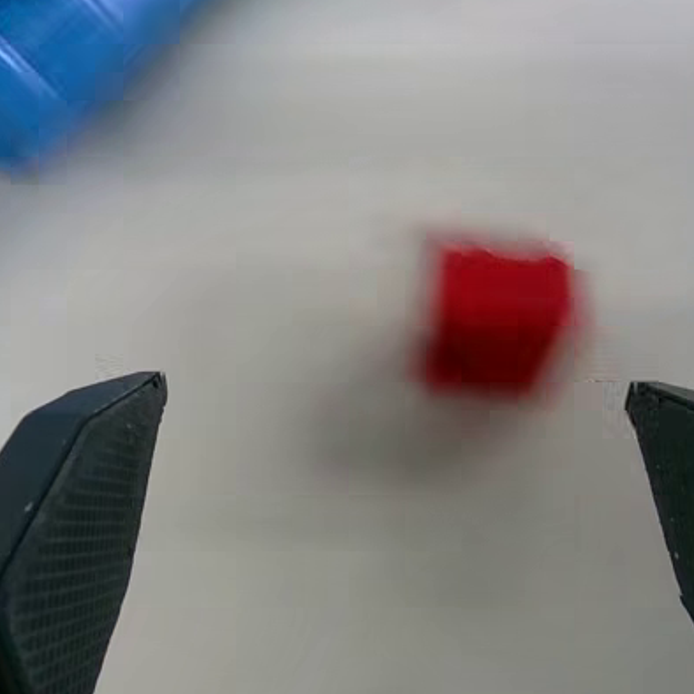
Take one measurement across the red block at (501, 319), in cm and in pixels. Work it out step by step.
True size ≈ 2.8 cm
Endpoints: (431, 313), (568, 325)
Apparent size = √((568 − 431)² + (325 − 313)²) = 138 px
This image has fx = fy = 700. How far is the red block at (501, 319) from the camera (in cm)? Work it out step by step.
Distance = focal length × true size ÷ apparent size = 700 × 2.8 ÷ 138 = 14.2 cm
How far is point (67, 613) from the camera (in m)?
0.068
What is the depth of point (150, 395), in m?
0.097
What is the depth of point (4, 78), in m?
0.160
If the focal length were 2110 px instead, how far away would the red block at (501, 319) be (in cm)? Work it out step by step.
Distance = focal length × true size ÷ apparent size = 2110 × 2.8 ÷ 138 = 42.8 cm
